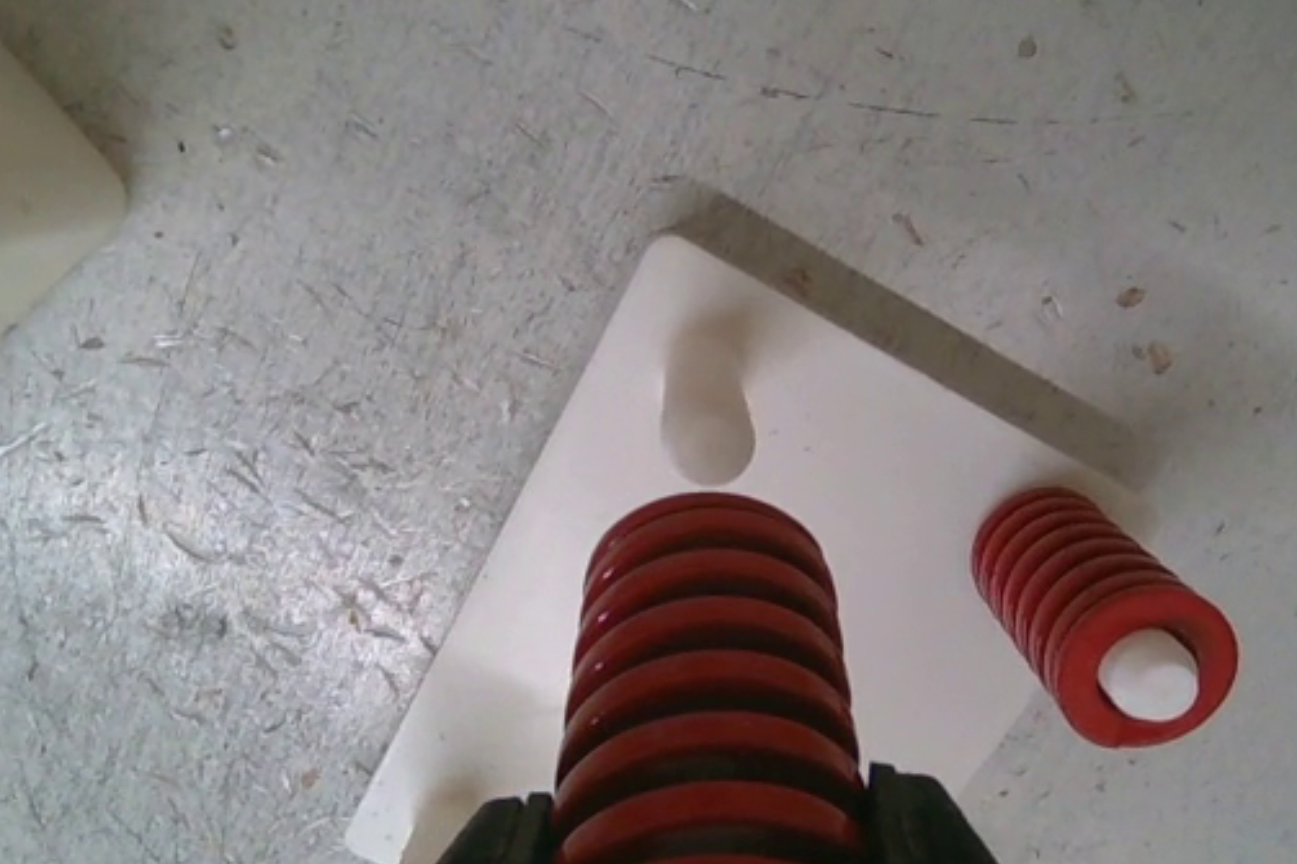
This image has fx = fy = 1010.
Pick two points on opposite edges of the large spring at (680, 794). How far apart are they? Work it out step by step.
Actual size ≈ 2.7 cm
Opposite edges: (558, 779), (858, 818)
Apparent size = √((858 − 558)² + (818 − 779)²) = 303 px
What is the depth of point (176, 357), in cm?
21.1
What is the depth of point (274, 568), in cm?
22.6
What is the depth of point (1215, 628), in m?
0.158
